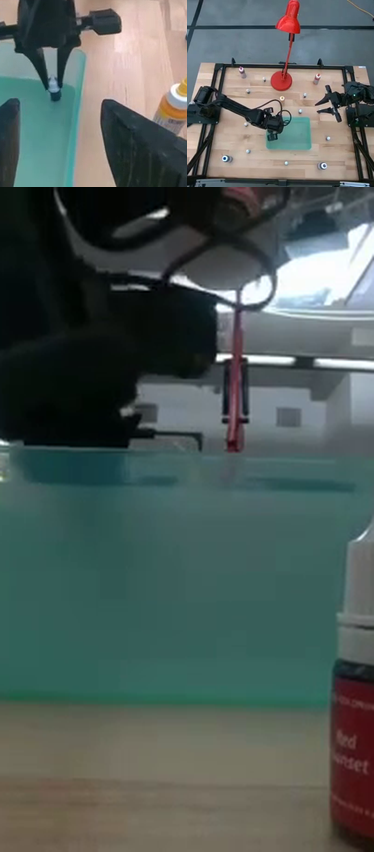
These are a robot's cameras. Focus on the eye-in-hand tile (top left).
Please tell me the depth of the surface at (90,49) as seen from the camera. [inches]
Roughly 20.5 in.

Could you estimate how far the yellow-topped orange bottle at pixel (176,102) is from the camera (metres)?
Roughly 0.337 m.

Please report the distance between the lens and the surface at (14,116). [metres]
Roughly 0.089 m.

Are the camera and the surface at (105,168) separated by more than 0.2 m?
Yes.

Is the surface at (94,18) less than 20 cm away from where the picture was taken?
No.

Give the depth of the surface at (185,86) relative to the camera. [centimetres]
Roughly 32.8 cm.

